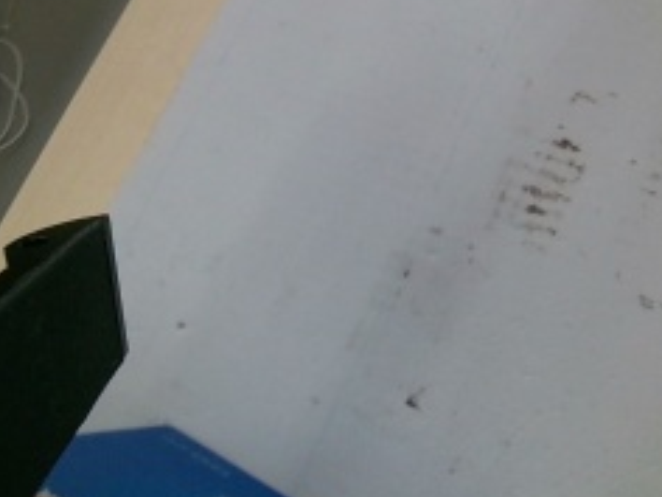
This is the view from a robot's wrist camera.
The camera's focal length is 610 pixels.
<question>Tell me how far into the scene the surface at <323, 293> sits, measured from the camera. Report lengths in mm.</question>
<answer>379 millimeters.</answer>
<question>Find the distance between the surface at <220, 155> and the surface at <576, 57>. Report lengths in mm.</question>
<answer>241 millimeters.</answer>
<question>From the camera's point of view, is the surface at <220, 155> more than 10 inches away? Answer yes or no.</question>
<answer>Yes.</answer>
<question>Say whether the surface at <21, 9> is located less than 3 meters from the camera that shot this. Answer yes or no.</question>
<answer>Yes.</answer>
